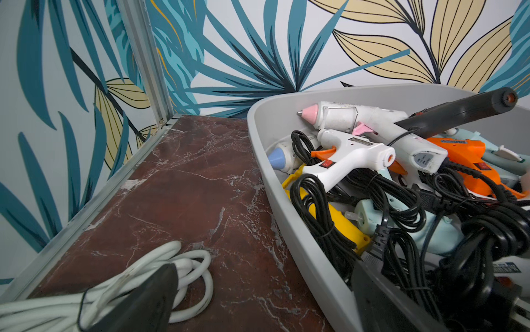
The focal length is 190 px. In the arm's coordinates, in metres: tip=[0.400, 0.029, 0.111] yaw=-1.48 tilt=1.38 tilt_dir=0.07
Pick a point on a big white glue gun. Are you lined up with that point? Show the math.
Big white glue gun: at (356, 119)
Where the gripper would land if lowered straight down: (255, 329)
Gap right in the picture ≈ 0.141 m
Gap up in the picture ≈ 0.215 m
Picture right, in the arm's axes = (cos(yaw), sin(yaw)) = (cos(-1.48), sin(-1.48)) = (0.091, -0.996)
Picture up, in the arm's axes = (-sin(yaw), cos(yaw)) = (0.996, 0.091)
Move = gap right × picture right + gap up × picture up = 0.141 × (0.091, -0.996) + 0.215 × (0.996, 0.091) = (0.227, -0.121) m
New position = tip + move = (0.400, 0.029) + (0.227, -0.121) = (0.627, -0.092) m
Distance to move = √(0.227² + (-0.121)²) = 0.257 m
Lined up (within 0.02 m)? 0.257 ≥ 0.02, so no
